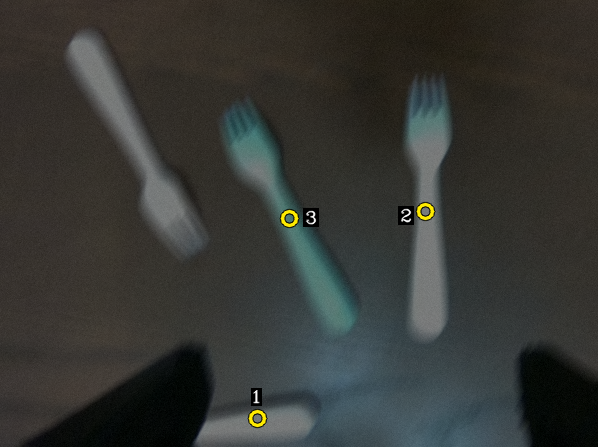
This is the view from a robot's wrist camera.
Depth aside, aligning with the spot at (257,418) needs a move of 0.065 meters to the left and 0.176 meters down.
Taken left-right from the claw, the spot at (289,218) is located 0.044 meters to the left.
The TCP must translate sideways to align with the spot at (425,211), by 0.042 meters to the right.
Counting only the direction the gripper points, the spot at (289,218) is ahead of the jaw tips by 0.183 meters.
